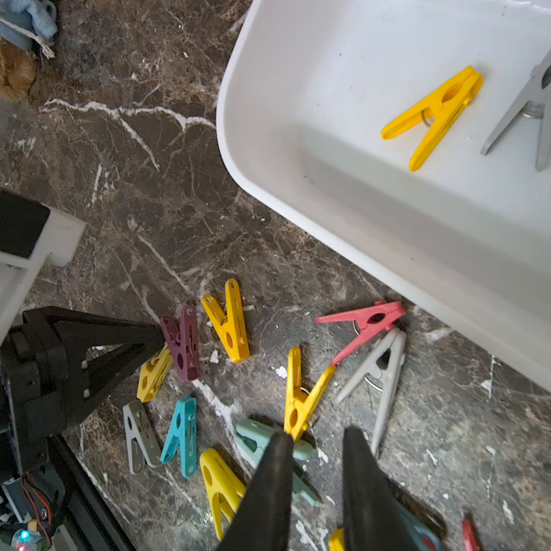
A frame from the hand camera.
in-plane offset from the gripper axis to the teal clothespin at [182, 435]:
4.2 in to the left, then 5.5 in down
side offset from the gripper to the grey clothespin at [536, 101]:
4.2 in to the right
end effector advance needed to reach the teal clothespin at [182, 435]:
4.3 in
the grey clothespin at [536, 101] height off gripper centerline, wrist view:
3.2 in up
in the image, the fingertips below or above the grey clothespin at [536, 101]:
below
